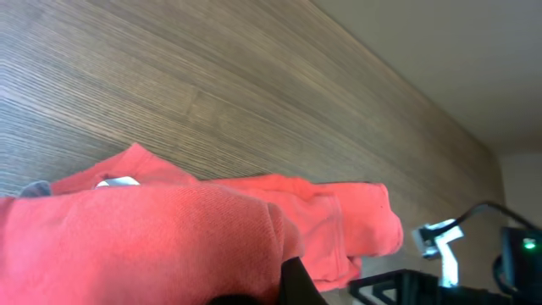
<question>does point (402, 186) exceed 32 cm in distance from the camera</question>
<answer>Yes.</answer>
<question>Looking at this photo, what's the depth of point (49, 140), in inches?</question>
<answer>Approx. 9.7 in.</answer>
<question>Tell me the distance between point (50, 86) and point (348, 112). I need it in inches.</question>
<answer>Approx. 16.6 in.</answer>
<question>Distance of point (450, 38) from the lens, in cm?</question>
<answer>Approx. 51.7 cm.</answer>
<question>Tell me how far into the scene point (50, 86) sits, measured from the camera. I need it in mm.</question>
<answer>Approx. 256 mm.</answer>
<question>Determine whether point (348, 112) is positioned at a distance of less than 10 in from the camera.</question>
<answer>No.</answer>
